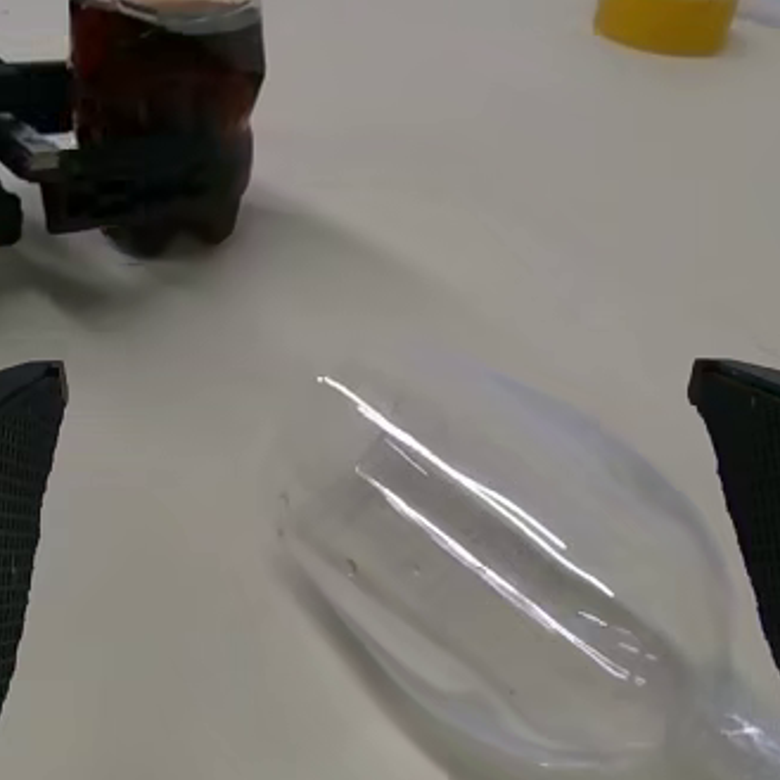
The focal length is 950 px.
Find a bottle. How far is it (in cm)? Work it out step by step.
Location: (167, 29)
Edge pixels: (73, 31), (262, 24)
Size in pixels = √((262 - 73)² + (31 - 24)²) = 189 px
True size ≈ 6.5 cm
Distance = focal length · true size / size in pixels = 950 · 6.5 / 189 = 32.7 cm
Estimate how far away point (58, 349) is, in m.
0.323
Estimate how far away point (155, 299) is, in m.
0.352
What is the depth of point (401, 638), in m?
0.238
